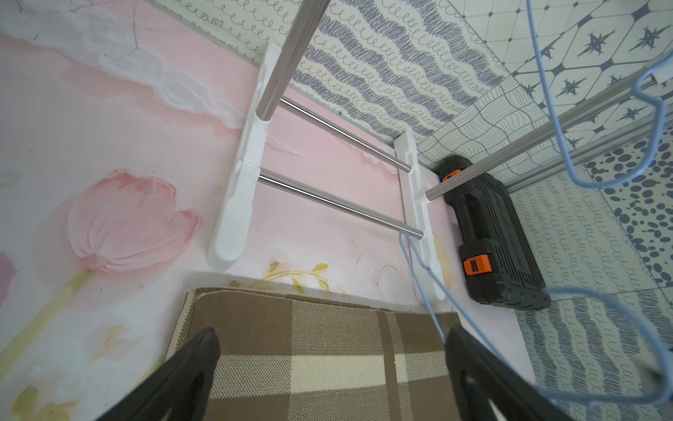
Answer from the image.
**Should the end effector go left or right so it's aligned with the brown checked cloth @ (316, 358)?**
left

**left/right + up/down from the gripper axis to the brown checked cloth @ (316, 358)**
left: 1.8 cm, then down: 18.7 cm

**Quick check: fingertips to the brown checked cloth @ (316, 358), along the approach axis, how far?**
around 10.8 cm

